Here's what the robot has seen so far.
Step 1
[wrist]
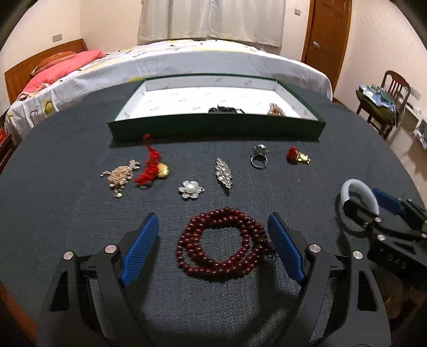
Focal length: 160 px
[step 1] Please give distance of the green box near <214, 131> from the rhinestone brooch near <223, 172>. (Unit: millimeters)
71 mm
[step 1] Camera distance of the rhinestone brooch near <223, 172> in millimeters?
168 mm
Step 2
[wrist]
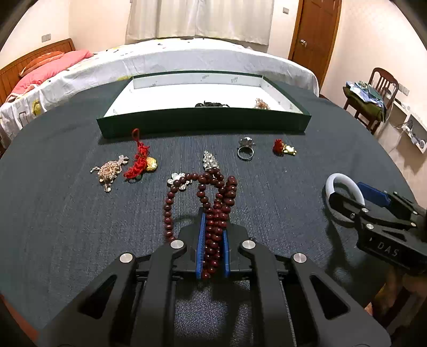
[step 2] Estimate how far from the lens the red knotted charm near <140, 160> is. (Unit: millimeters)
161 mm
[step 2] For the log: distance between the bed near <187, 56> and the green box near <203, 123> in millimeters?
451 mm
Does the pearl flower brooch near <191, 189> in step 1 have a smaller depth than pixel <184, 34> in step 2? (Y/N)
Y
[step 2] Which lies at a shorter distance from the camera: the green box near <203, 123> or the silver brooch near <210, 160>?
the silver brooch
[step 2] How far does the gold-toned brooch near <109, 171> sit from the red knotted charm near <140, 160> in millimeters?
38 mm
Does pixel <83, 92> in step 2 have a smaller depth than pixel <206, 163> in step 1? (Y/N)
N
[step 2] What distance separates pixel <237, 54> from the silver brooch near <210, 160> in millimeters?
545 mm
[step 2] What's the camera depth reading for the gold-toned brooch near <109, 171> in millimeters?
153 mm
